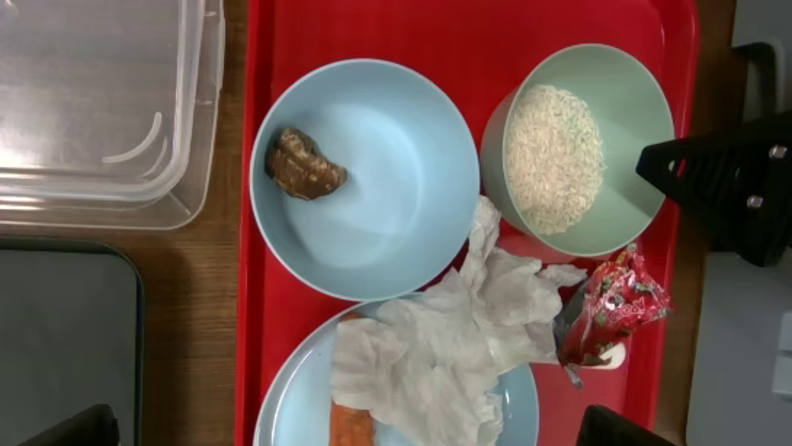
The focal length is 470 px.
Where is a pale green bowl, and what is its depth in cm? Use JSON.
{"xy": [589, 70], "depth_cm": 28.3}
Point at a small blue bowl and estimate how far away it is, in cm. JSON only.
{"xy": [369, 240], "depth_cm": 28.4}
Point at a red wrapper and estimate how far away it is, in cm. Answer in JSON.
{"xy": [628, 302], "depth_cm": 33.4}
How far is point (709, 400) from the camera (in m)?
0.358
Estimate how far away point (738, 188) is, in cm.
21.3
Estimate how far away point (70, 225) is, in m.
0.244
